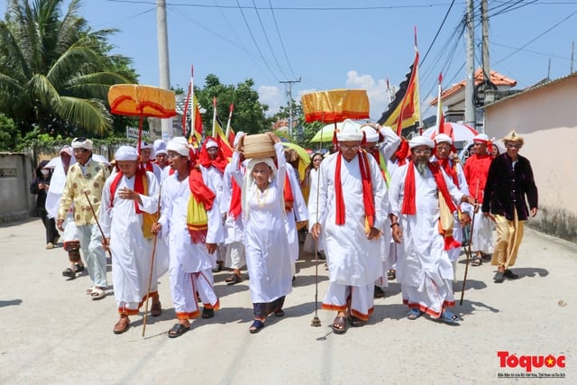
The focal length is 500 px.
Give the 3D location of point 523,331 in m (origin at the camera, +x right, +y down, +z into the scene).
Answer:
(2.05, 1.21, 4.41)

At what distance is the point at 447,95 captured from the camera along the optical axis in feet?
69.0

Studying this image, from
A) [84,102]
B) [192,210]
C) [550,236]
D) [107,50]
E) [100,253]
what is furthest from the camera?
[107,50]

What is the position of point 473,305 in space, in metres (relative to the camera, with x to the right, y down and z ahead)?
(1.93, 1.17, 5.24)

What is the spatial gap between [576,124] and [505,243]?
145 inches

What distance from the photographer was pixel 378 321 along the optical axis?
15.9 ft

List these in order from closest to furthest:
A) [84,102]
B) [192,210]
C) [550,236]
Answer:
[192,210] < [550,236] < [84,102]

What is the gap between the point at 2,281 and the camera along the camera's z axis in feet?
23.0

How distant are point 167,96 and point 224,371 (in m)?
3.25

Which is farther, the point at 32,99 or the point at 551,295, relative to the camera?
the point at 32,99

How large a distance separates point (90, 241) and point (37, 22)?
15571mm

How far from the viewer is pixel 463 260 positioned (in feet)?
25.7

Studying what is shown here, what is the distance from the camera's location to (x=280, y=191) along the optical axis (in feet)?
16.0

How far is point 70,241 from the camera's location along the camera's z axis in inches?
267

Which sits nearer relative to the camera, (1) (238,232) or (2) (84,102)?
(1) (238,232)

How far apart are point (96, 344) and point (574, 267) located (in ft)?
20.2

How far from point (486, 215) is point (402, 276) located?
6.86 feet

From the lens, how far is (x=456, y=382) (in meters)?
3.44

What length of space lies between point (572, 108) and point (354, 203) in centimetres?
629

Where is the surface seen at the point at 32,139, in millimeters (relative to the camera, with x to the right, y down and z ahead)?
(-8406, -1749, 16578)

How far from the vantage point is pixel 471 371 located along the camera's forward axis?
3.62 meters

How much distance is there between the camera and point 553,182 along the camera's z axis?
9.66 metres

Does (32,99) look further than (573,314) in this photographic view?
Yes
